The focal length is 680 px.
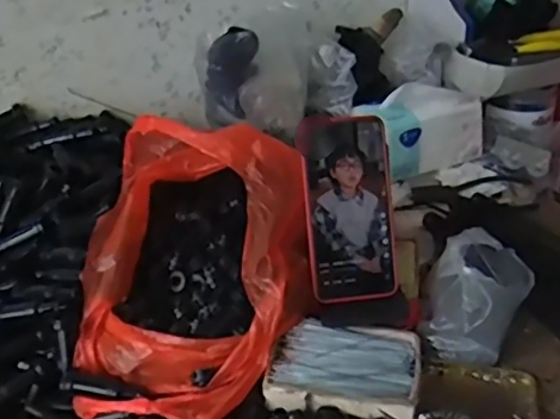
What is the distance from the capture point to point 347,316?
0.616 metres

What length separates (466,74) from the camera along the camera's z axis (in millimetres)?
893

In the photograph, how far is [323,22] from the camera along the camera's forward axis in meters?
0.942

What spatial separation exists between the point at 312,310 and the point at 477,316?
143mm

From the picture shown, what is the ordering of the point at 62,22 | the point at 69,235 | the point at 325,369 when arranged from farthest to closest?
the point at 62,22 → the point at 69,235 → the point at 325,369

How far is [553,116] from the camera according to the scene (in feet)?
3.020

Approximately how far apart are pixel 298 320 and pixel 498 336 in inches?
7.16

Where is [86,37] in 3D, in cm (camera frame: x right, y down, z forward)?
(-22.8, -20.4, 81.0)

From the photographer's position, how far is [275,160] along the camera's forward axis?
25.57 inches

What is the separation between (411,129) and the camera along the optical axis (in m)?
0.811

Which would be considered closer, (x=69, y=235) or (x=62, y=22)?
(x=69, y=235)

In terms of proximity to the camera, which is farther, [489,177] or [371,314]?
[489,177]

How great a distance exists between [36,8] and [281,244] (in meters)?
0.406

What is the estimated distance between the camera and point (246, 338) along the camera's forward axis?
56.6 centimetres

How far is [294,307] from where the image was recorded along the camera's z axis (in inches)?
23.98

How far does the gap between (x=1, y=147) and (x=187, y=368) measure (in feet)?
1.210

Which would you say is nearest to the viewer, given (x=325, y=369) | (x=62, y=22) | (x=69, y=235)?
(x=325, y=369)

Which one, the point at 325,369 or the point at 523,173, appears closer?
the point at 325,369

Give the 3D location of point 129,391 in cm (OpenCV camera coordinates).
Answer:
(-12.2, 14.8, 56.7)

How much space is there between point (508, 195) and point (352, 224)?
32.4cm

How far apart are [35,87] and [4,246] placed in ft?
0.755

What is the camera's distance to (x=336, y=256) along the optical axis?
2.005ft

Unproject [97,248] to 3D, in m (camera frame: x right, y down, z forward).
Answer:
(-0.162, 0.034, 0.617)
